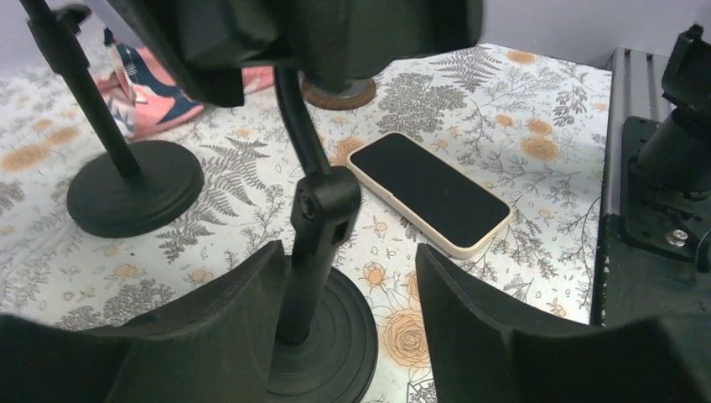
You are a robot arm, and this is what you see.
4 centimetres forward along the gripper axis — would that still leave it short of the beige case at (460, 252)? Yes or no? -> yes
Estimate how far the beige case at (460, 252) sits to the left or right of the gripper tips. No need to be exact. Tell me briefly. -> Just about 8 centimetres right.
